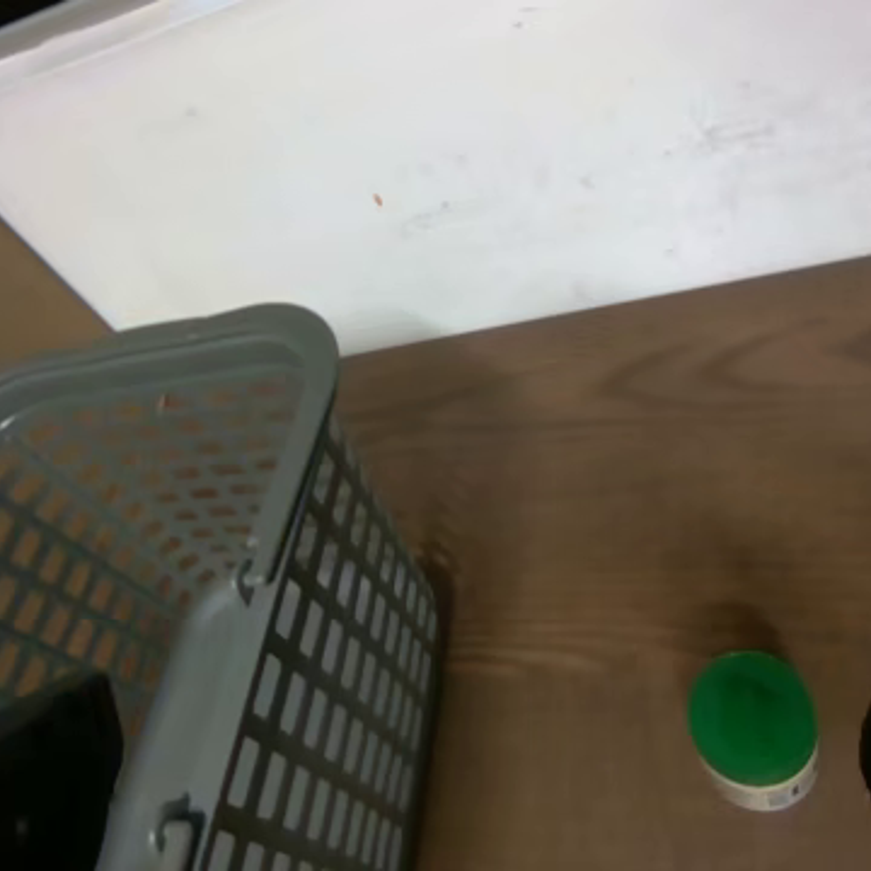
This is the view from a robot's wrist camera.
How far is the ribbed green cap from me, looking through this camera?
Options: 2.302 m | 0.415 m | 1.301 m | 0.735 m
0.415 m
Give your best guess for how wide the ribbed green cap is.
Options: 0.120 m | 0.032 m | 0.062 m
0.062 m
